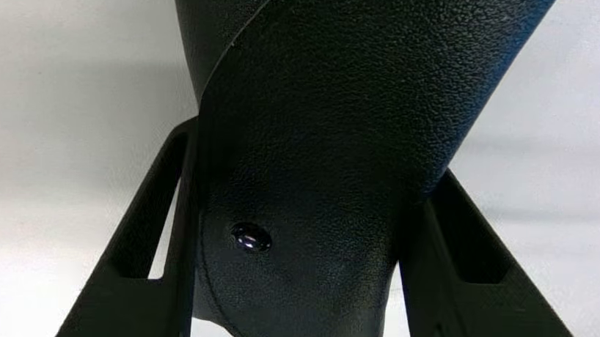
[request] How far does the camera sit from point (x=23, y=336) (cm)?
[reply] 17.7 cm.
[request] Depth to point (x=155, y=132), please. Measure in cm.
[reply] I'd estimate 12.8 cm.
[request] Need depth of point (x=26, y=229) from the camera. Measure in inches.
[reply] Roughly 5.6 in from the viewpoint.
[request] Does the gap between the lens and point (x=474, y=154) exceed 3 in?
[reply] yes
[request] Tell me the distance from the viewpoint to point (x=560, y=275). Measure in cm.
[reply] That's 20.5 cm.
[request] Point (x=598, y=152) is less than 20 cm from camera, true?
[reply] yes
